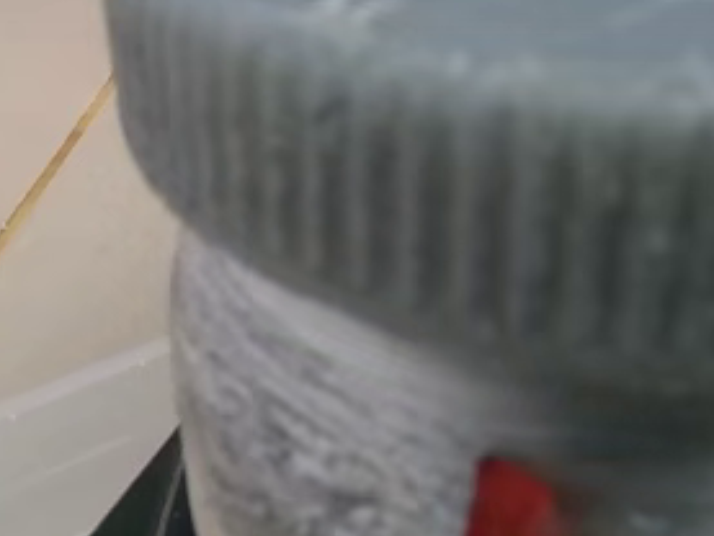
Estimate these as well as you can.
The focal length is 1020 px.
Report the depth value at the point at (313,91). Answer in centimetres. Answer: About 4.8 cm
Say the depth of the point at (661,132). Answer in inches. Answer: About 1.7 in
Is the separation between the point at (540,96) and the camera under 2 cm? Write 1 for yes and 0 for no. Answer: 0
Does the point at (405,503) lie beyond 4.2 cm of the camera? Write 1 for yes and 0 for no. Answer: 1
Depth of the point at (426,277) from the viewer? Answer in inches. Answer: About 2.0 in
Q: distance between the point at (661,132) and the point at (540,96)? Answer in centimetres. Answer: About 0.6 cm
